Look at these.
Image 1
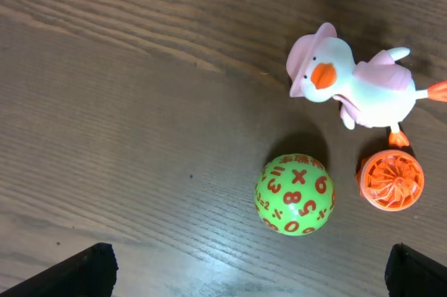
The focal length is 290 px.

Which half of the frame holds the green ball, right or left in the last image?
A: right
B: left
A
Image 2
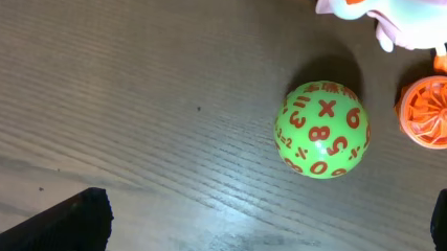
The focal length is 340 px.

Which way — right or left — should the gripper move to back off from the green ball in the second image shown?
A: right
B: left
B
